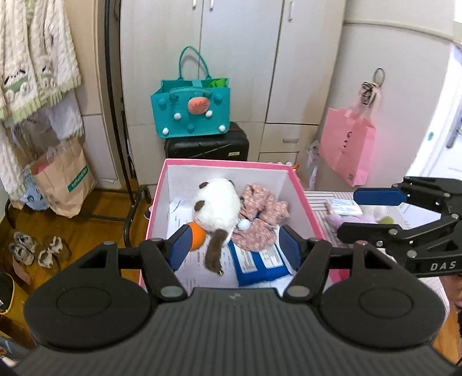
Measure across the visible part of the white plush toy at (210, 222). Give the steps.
True size ~ 6.1 cm
Opposite edges: (193, 218), (233, 229)
Size in the image = sqrt((233 - 193)**2 + (229 - 218)**2) = 41 px
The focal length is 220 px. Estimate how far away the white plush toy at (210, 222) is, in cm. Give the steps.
Depth = focal length * true size / size in the image = 220 * 6.1 / 41 = 32.7 cm
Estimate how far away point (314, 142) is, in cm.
117.8
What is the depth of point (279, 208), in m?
0.331
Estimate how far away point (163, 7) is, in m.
0.644
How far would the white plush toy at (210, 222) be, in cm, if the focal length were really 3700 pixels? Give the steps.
Depth = focal length * true size / size in the image = 3700 * 6.1 / 41 = 550.5 cm
